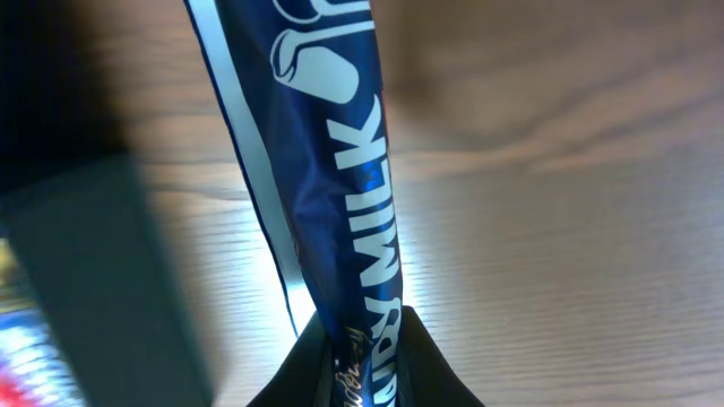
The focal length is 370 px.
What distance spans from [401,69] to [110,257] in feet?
0.519

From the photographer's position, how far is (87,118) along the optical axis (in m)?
0.180

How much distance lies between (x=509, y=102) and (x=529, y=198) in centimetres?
5.0

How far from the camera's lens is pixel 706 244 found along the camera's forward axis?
0.189m

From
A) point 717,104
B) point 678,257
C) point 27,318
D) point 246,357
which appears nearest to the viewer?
point 27,318

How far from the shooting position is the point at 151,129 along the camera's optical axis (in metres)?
0.181

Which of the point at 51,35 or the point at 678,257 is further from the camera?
the point at 678,257

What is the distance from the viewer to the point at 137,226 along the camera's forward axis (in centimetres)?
18.6

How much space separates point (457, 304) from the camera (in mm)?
212

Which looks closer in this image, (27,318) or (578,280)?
(27,318)

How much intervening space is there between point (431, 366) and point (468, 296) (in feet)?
0.513

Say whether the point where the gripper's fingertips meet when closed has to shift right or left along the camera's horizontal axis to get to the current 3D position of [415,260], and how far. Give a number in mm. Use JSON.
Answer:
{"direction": "right", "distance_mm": 32}

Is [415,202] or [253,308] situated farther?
[253,308]

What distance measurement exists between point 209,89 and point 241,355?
165mm

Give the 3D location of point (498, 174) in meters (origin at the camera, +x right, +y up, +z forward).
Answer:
(0.069, 0.013, 0.181)

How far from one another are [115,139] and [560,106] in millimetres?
216

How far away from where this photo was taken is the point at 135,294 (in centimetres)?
18.2

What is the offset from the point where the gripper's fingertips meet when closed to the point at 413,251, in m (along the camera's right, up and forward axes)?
(0.030, 0.008, 0.105)

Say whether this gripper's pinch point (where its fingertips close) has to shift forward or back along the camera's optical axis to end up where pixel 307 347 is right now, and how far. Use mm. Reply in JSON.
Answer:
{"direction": "back", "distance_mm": 22}

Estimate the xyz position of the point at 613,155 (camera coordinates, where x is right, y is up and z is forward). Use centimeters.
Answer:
(12.2, 2.2, 17.4)

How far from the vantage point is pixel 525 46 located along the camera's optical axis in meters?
0.158

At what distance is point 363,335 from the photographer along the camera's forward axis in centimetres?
7.1

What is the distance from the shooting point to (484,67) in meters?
0.162

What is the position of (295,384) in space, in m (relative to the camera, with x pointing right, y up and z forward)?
(-0.010, -0.031, 0.061)

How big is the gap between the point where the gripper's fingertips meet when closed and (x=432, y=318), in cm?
13.4

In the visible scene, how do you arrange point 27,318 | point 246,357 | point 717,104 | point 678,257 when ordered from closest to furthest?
point 27,318, point 717,104, point 678,257, point 246,357

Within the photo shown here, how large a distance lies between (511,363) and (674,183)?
134 mm
